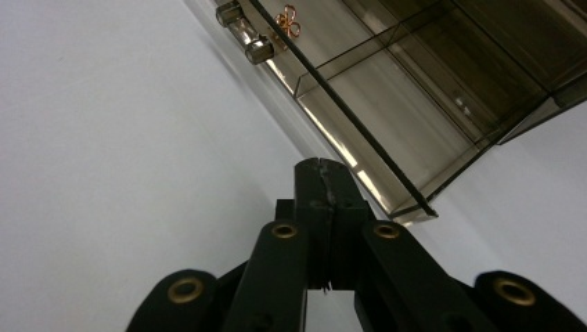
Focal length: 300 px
Tell which is farther away: the surface at (22,262) or the surface at (220,53). -> the surface at (220,53)
Could you work out the distance between the surface at (220,53) and the surface at (440,103)? No need to be exact. -> about 120 millimetres
What's the camera's distance to the surface at (107,282)? No need to be exact. -> about 110 millimetres
Give me the depth of the surface at (262,220). No need to be exact. -> about 127 millimetres
How much distance separates the camera from the surface at (501,190)? No need to be exact. -> about 151 millimetres
Work out how far the surface at (440,103) is from the camera's viewpoint. No need to be exact. -> about 163 millimetres
What is the depth value of the surface at (190,75)? No need to be exact. -> about 146 millimetres
